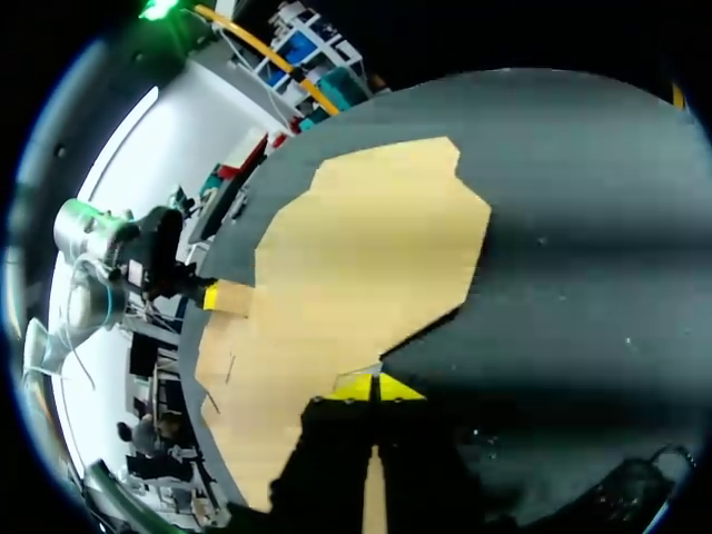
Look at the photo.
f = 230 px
In terms of distance to the camera, between the spot at (304,127) and the sheet near (346,256) the larger belongs to the spot at (304,127).
The vector from the spot at (395,169) to the spot at (259,368) has a length of 22.6cm.
The spot at (463,256) and the sheet near (346,256) sit about 9.1cm from each other.
